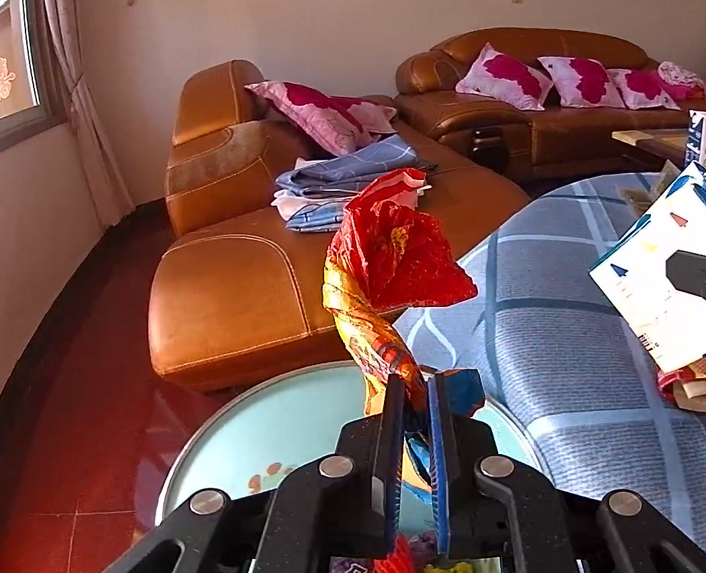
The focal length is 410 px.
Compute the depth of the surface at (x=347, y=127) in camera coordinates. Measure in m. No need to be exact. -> 1.42 m
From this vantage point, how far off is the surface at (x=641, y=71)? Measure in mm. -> 2023 mm
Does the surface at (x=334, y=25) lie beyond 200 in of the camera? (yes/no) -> no
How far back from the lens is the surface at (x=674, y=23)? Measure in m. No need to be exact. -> 2.22 m
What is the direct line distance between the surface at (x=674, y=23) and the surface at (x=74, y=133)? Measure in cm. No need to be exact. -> 456 cm
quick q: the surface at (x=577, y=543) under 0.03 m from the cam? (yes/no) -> no
